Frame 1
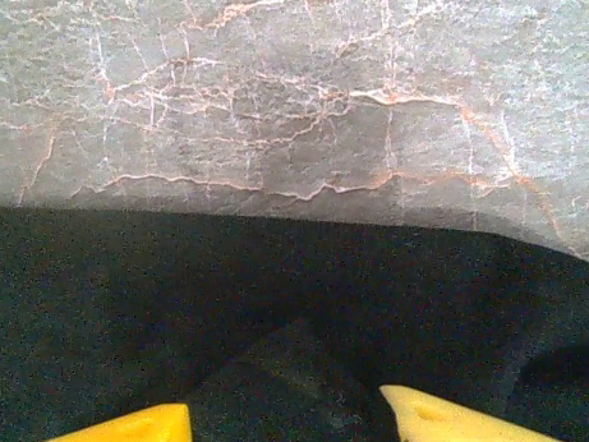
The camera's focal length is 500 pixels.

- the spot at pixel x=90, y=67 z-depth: 0.11 metres
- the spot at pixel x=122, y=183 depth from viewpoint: 0.12 metres
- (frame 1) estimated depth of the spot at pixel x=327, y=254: 0.12 metres
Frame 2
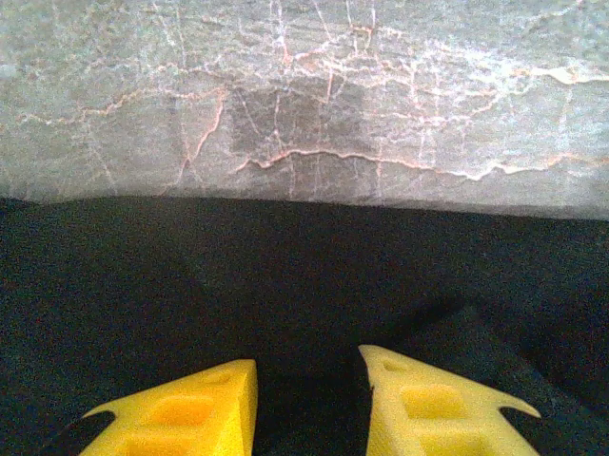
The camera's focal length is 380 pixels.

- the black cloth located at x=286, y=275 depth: 0.09 metres
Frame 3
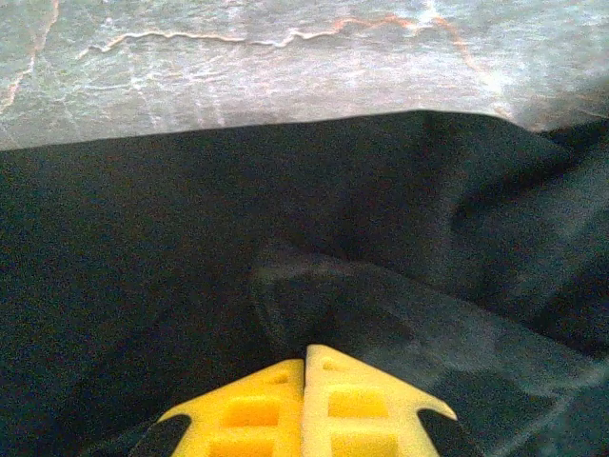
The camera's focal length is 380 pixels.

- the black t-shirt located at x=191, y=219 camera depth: 0.11 metres
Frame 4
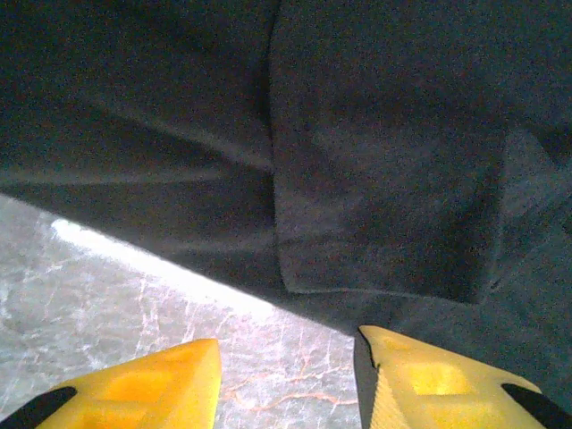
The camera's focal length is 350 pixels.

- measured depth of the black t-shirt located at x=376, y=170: 0.14 metres
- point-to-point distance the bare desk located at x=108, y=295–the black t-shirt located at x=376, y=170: 0.11 metres
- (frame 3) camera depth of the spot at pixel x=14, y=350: 0.11 metres
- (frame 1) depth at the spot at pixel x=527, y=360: 0.12 metres
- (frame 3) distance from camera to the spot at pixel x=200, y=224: 0.11 metres
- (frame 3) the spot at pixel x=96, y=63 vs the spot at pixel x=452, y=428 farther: the spot at pixel x=96, y=63
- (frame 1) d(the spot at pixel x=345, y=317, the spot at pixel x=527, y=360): 0.04 metres
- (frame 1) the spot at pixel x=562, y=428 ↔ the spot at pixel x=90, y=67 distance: 0.13 metres
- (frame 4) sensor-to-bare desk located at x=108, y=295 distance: 0.13 metres
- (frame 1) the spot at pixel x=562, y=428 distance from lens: 0.11 metres
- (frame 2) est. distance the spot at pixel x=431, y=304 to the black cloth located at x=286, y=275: 0.04 metres
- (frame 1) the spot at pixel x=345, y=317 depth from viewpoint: 0.12 metres
